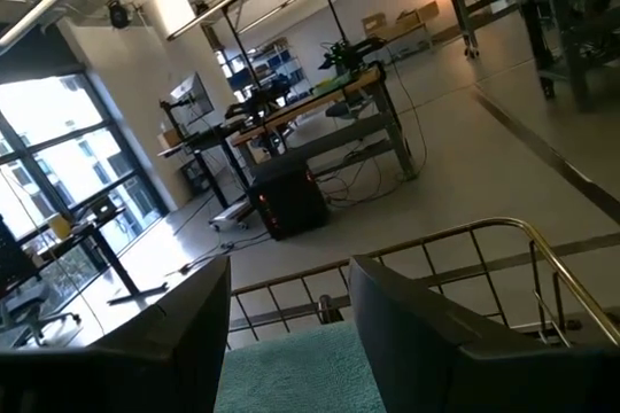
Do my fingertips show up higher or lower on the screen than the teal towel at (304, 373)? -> higher
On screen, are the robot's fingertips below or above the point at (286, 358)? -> above
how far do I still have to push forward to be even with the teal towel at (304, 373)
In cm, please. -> 8.6 cm
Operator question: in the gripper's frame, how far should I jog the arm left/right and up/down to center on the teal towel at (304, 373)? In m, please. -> right: 0.020 m / down: 0.123 m
